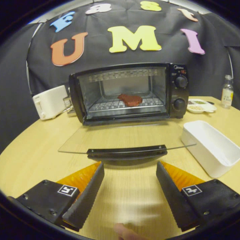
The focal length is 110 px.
Question: Please determine whether the black toaster oven seen at (178, 91) is closer to the camera than the small white dish seen at (201, 106). Answer in JSON.
Answer: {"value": true}

Question: Can you tell me whether the surface at (115, 49) or the surface at (67, 114) is closer to the camera? Answer in JSON.
Answer: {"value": "surface at (67, 114)"}

Question: Camera-to-white toaster seen at (50, 101) range? Give it in cm. Answer in JSON.
Answer: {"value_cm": 45.8}

Question: Can you tell if the surface at (133, 62) is closer to the camera than the surface at (118, 72)? Answer in JSON.
Answer: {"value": false}

